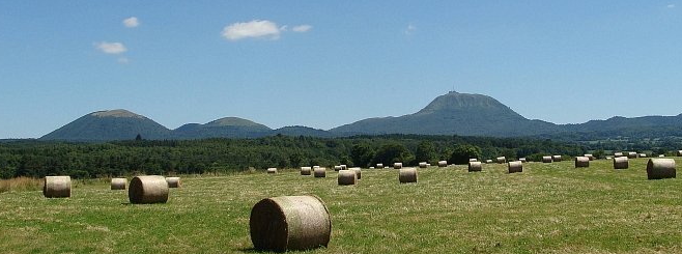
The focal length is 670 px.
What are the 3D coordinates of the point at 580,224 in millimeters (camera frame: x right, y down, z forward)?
(5946, 2415, 16470)

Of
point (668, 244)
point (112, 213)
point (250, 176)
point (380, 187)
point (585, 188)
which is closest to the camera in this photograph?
point (668, 244)

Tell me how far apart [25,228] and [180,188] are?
21.6m

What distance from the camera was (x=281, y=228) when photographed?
13.6m

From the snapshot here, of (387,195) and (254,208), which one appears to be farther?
(387,195)

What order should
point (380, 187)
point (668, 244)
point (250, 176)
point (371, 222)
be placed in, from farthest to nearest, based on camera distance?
point (250, 176)
point (380, 187)
point (371, 222)
point (668, 244)

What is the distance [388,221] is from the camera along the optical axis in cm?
1841

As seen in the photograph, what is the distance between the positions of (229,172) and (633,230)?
5167cm

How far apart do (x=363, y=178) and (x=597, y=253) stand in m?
32.9

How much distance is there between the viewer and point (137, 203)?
2609 centimetres

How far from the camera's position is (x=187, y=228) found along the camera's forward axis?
17751 mm

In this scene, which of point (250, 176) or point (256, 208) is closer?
point (256, 208)

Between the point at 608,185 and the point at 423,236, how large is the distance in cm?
1759

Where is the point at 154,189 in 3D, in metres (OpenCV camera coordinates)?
(-7.30, 2.44, 26.14)

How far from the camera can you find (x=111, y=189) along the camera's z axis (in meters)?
37.6

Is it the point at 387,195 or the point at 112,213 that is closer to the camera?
the point at 112,213

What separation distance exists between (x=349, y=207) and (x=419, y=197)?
468cm

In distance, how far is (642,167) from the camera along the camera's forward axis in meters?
43.5

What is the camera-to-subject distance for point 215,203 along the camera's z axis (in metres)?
25.2

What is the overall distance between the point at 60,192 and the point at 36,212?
312 inches

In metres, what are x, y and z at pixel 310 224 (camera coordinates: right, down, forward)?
(-0.63, 2.01, 13.74)

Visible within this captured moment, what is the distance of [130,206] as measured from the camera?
24.6 metres

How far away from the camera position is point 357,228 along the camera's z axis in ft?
55.9
